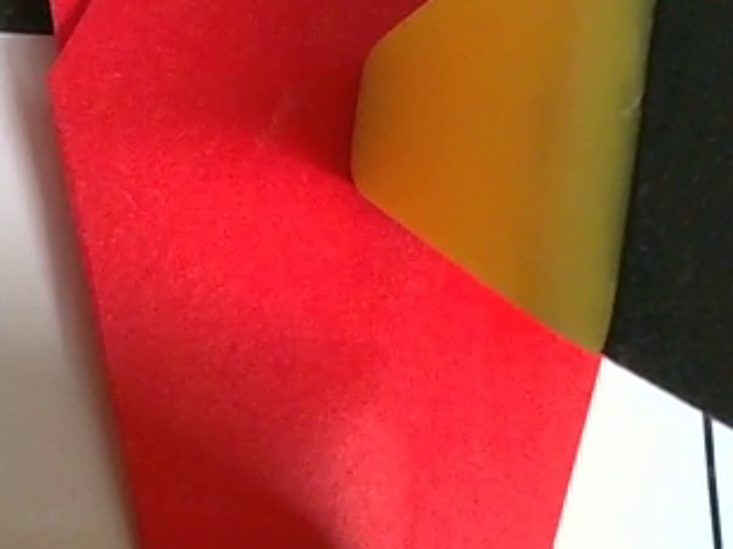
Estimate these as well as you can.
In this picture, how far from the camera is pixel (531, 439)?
0.130 m

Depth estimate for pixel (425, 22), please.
0.088 m

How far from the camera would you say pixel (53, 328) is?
0.079 m

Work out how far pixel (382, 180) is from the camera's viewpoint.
0.096 m

